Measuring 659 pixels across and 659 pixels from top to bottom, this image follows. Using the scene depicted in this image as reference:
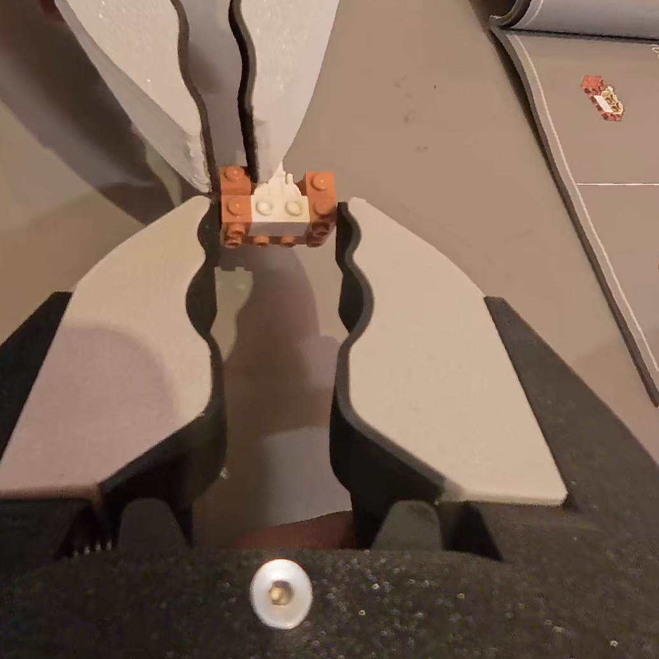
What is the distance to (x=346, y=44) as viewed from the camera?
22.0 centimetres

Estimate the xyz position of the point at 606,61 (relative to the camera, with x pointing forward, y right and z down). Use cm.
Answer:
(26.1, 14.3, -14.2)

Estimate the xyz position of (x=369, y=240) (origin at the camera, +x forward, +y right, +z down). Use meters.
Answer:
(0.108, 0.008, -0.020)

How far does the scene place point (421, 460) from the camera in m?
0.07

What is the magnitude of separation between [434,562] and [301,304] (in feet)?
0.41

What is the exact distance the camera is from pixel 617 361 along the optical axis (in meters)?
0.21

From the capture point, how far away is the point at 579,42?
260 millimetres

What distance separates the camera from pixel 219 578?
0.180 ft

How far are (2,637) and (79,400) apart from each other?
0.03 m

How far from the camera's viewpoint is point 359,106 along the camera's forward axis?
211 millimetres

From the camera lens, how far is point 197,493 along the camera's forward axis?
80 millimetres

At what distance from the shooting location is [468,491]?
0.227 ft

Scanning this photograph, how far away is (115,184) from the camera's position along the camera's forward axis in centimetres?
16.7

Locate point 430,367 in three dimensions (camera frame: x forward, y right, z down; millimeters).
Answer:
(84, 15, 5)
